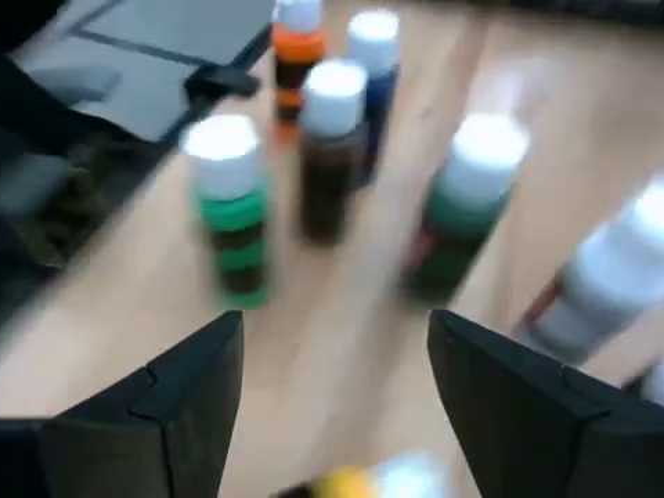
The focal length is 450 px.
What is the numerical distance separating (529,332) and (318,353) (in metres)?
0.10

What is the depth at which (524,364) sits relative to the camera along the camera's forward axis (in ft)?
0.25

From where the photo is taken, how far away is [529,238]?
0.28 m

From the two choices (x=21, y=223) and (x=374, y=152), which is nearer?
(x=21, y=223)

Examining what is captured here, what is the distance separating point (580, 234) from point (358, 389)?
17.0 cm

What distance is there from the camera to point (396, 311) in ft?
0.78

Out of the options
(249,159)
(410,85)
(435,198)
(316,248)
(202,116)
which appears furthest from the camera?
(410,85)

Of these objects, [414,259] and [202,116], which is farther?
[202,116]

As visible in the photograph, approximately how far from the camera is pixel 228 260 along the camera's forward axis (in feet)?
0.66

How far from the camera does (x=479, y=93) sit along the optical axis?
1.218 feet

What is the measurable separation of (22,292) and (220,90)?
0.21 m

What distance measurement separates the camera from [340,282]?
0.810 ft

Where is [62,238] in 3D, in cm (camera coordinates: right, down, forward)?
(-14.5, -0.6, 23.1)

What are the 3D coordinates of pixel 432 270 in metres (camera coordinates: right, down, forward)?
(0.047, 0.010, 0.220)

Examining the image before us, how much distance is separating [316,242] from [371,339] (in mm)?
67

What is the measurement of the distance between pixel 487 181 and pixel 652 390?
0.294ft

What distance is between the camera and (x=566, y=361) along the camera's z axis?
0.21m

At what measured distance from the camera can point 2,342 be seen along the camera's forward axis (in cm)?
21.0

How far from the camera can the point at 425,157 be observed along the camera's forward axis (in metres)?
0.32

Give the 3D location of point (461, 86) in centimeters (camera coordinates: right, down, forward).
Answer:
(10.4, -13.2, 37.6)

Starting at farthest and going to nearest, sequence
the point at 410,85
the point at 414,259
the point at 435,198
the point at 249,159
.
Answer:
the point at 410,85
the point at 414,259
the point at 435,198
the point at 249,159

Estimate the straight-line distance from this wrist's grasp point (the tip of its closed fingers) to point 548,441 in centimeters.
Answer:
5.3

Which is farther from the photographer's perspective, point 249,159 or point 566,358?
point 566,358

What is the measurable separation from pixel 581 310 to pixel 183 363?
0.17m

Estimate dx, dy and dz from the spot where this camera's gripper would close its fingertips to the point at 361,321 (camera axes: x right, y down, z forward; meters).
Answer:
(0.014, 0.018, 0.124)

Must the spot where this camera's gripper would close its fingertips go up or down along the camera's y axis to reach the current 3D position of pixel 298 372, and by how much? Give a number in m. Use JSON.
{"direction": "down", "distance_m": 0.040}

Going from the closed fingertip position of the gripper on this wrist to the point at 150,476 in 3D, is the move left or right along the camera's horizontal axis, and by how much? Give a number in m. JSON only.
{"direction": "left", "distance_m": 0.023}
